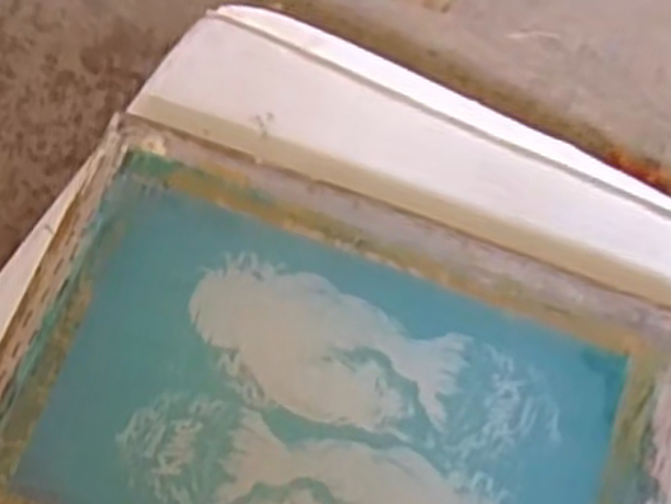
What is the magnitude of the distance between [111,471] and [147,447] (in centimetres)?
2.9

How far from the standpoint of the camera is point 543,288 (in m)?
0.735

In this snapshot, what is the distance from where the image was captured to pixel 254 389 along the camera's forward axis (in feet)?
2.172

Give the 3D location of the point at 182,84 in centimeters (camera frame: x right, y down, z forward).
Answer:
(-12.8, -13.7, 80.0)

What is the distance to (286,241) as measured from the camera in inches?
28.15

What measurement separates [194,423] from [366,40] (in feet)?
1.428

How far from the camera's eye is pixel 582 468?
0.685 m

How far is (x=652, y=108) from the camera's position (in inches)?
37.21

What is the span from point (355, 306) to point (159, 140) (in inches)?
7.59

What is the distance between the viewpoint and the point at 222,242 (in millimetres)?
705

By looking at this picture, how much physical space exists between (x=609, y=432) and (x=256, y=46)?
397 millimetres

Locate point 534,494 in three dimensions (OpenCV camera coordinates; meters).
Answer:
(0.122, 0.158, 0.669)

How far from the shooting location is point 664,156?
3.040ft

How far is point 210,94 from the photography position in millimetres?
798

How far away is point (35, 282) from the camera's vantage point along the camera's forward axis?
0.665 meters

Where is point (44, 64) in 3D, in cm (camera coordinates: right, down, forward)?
(-26.6, -17.4, 86.8)
